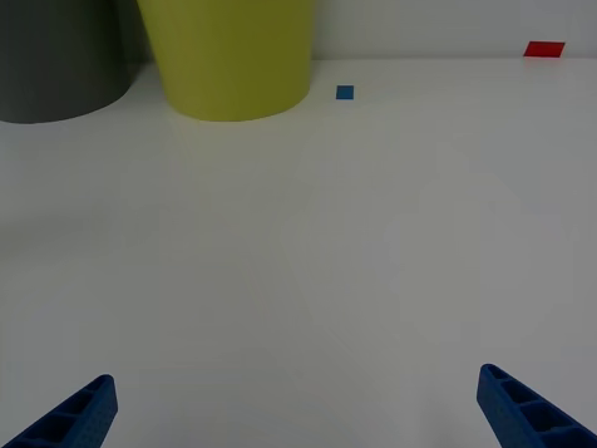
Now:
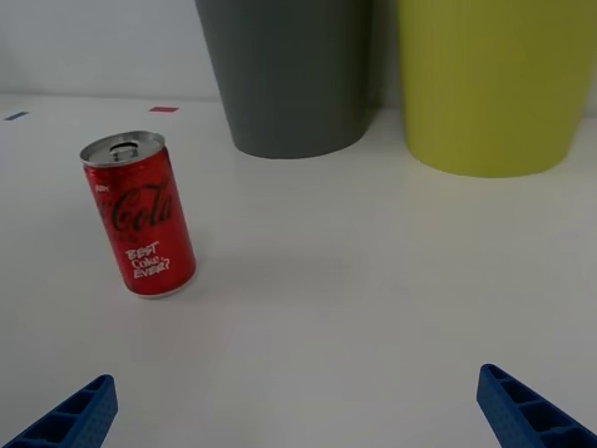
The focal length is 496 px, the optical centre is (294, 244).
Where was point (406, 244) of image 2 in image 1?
[156, 190]
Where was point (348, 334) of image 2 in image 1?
[93, 278]
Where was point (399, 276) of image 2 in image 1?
[146, 220]
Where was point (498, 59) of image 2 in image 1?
[219, 11]
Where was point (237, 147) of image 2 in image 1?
out of view
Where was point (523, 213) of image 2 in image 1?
[261, 150]
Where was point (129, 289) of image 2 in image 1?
out of view
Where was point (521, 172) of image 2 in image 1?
[264, 113]
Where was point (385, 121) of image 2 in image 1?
[150, 75]
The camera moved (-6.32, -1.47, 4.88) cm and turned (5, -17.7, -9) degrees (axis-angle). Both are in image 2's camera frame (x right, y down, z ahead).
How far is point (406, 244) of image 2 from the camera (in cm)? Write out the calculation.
In image 1: (156, 190)
Lens distortion: small
Corrected for the turn = (156, 190) rotated by (-5, 17.7, 9) degrees = (319, 226)
Shift in x = 319 - 406 = -87 px
Pixels from centre = 319 - 294 = 25 px
Depth = (focal length × move right - pixels from centre × move ahead) / shift = (496 × (-6.32) - 25 × 4.88) / (-87) = (-3134.72 - 122) / (-87) = -3256.72 / (-87) = 37.4 cm
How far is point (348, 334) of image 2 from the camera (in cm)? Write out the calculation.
In image 1: (93, 278)
Lens distortion: small
Corrected for the turn = (93, 278) rotated by (-5, 17.7, 9) degrees = (249, 300)
Shift in x = 249 - 348 = -99 px
Pixels from centre = 249 - 294 = -45 px
Depth = (focal length × move right - pixels from centre × move ahead) / shift = (496 × (-6.32) - (-45) × 4.88) / (-99) = (-3134.72 - (-219.6)) / (-99) = -2915.12 / (-99) = 29.4 cm
